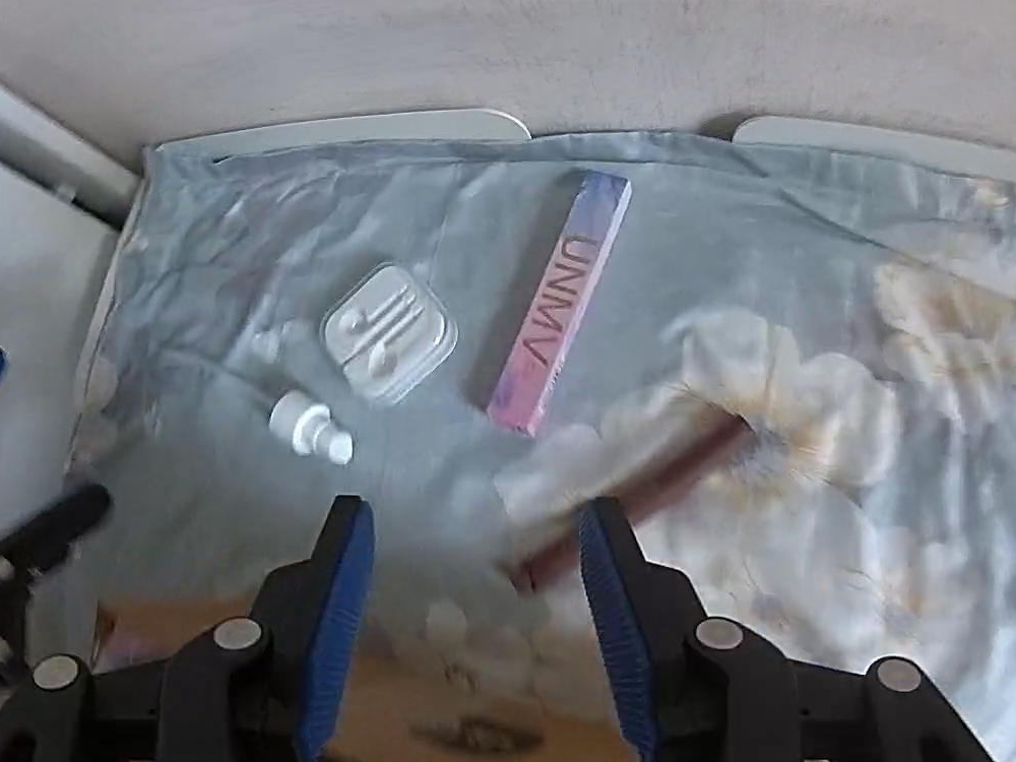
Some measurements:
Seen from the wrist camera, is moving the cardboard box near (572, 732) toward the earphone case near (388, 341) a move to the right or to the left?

left

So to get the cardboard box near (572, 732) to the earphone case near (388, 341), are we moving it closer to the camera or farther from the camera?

farther

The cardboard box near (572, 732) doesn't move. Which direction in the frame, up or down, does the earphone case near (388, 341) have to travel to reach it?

down

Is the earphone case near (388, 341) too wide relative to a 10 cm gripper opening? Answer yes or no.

no

